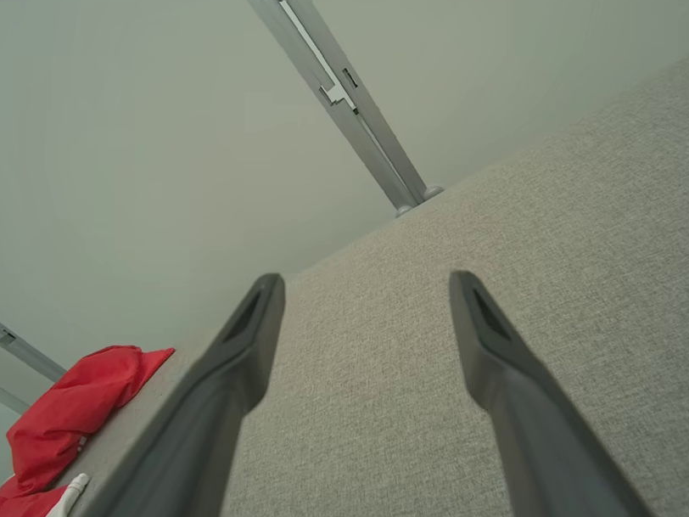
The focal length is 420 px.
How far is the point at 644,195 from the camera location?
0.26 meters

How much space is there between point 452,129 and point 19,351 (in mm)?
1003

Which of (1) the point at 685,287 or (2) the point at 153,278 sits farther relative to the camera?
(2) the point at 153,278

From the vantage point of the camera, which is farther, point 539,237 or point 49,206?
point 49,206

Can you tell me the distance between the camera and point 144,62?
2.027ft

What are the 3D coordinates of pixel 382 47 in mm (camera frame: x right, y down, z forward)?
(57, -312, 610)

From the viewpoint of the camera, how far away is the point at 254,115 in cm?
65.7

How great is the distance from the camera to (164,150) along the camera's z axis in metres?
0.69

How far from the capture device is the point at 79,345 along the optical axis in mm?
920

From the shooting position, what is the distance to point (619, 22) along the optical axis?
1.863 feet

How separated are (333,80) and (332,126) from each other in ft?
0.23

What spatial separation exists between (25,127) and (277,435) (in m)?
0.69

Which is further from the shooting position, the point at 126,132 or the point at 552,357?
the point at 126,132

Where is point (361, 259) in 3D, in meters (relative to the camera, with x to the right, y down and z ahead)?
(0.017, 0.001, 0.419)

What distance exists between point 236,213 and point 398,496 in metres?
0.61

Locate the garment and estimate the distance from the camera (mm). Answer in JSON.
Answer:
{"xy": [64, 422], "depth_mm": 461}

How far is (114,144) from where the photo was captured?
0.68 m

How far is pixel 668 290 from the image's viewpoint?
0.671 ft
